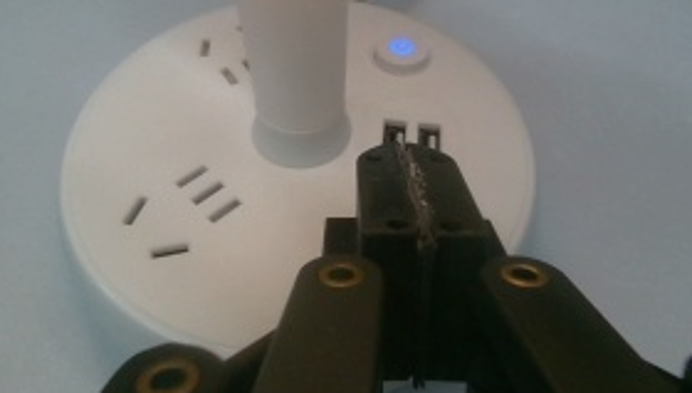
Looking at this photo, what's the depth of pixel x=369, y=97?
5.5 inches
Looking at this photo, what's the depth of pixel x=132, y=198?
4.7 inches
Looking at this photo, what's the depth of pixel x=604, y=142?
6.8 inches
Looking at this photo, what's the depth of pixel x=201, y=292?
4.2 inches
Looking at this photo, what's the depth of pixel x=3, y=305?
5.3 inches
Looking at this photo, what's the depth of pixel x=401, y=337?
3.1 inches
